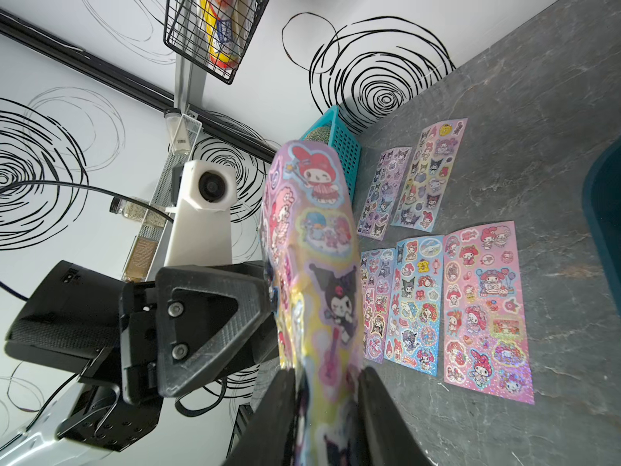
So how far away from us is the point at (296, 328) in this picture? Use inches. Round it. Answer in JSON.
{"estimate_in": 3}
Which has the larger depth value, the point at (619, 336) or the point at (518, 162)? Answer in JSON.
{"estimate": "point at (518, 162)"}
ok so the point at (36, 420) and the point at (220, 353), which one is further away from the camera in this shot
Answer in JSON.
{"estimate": "point at (36, 420)"}
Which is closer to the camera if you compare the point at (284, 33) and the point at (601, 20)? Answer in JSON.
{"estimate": "point at (601, 20)"}
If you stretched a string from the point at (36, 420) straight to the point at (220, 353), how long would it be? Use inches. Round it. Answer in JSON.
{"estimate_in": 11}
